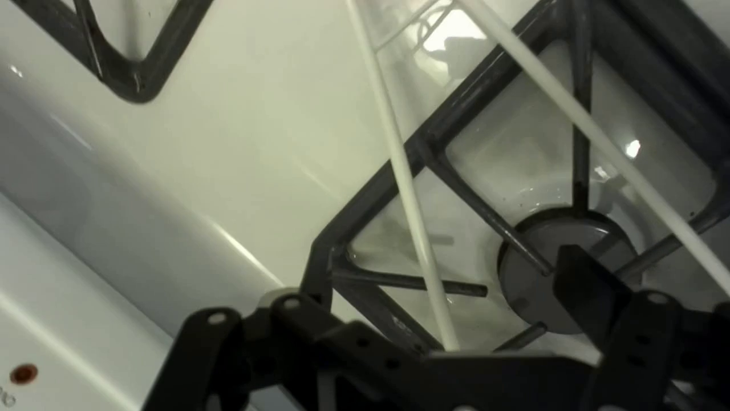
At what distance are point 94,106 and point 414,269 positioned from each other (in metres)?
0.254

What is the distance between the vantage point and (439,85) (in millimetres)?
237

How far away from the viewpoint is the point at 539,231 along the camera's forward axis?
25.0 centimetres

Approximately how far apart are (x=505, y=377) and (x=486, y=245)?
197mm

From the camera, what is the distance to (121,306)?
0.641 feet

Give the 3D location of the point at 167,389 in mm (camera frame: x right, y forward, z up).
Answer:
(-40, 83, -36)

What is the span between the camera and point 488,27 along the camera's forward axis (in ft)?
0.656

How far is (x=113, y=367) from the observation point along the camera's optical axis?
180 mm

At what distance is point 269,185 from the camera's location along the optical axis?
284 millimetres

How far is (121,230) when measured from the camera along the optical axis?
0.316m

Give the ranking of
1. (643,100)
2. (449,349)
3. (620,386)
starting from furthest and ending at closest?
(643,100) > (449,349) > (620,386)

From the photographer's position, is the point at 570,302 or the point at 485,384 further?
the point at 570,302

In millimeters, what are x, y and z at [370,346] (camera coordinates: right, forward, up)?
(0, 89, -30)

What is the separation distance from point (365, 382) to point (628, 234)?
0.239 metres

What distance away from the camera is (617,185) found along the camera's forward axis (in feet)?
0.827

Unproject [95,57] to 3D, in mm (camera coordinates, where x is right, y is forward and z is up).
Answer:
(-176, 271, 97)

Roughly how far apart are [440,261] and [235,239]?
0.148 meters

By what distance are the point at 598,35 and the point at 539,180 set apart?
3.51 inches

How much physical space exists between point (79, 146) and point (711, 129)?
1.301ft

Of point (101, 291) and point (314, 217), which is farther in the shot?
point (314, 217)

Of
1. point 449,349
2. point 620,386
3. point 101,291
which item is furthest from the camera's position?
point 101,291

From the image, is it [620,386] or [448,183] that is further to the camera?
[448,183]

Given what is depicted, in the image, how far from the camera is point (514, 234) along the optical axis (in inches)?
9.02
